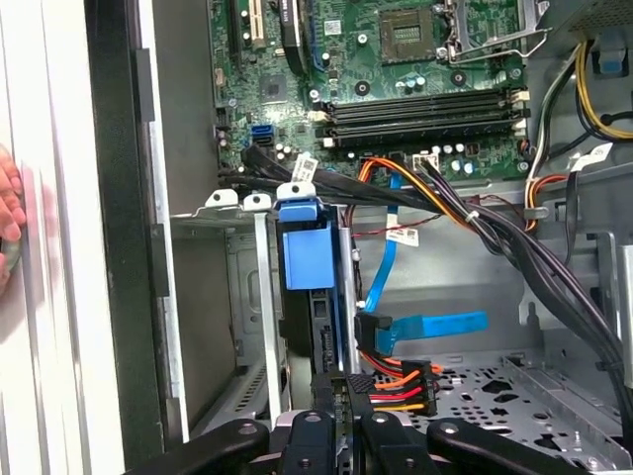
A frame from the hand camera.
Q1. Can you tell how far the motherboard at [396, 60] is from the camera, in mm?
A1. That's 307 millimeters.

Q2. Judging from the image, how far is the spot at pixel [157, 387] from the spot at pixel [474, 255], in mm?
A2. Around 259 millimeters, point to point.

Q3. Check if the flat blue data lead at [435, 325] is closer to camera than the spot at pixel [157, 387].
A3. no

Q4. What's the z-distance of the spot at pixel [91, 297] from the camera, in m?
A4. Depth: 0.351 meters.

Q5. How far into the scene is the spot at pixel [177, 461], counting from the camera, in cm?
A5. The depth is 9.0 centimeters.

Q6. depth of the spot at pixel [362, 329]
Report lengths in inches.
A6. Approximately 7.1 inches.

